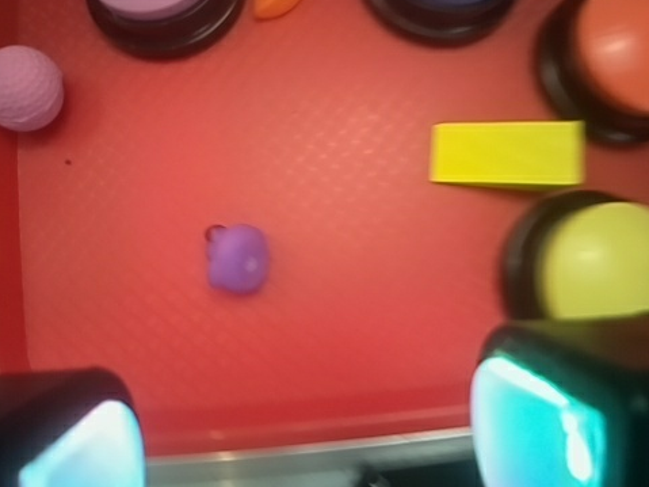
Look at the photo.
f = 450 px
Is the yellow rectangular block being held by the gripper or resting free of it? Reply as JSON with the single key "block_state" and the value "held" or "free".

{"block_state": "free"}

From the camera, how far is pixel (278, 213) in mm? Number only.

225

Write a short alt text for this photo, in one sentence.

A red surface seen from above holds a few small colourful objects and round domes with black bases, with two glowing gripper fingers at the bottom.

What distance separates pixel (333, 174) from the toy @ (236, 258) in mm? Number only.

67

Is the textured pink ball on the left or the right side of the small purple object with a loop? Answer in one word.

Left

